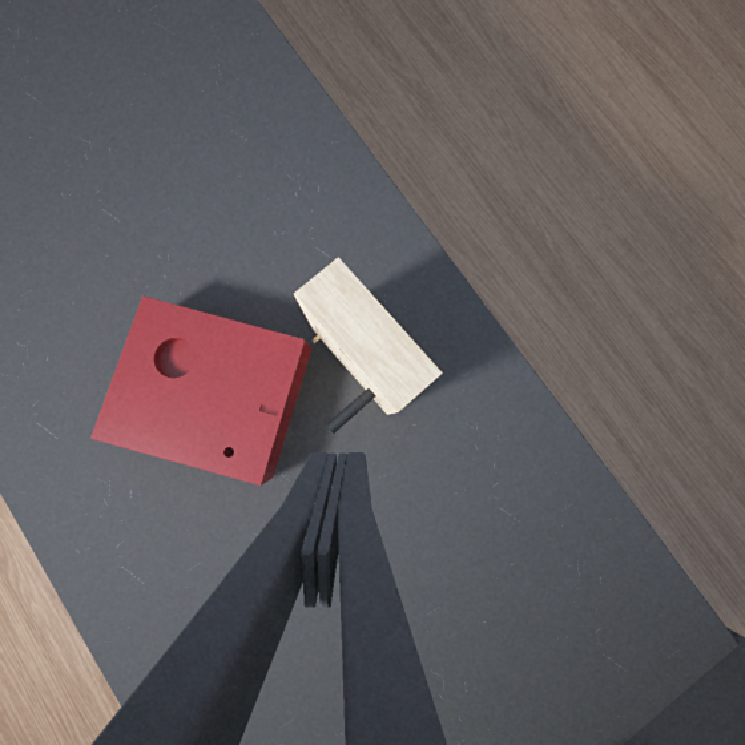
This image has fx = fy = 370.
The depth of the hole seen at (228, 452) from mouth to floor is 0.016m.
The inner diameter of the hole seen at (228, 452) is 0.011m.
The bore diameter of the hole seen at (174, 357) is 0.045m.
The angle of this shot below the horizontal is 83 deg.
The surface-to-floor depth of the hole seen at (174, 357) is 0.012m.
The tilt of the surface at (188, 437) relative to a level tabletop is 0 deg.
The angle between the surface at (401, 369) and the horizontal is 0 deg.
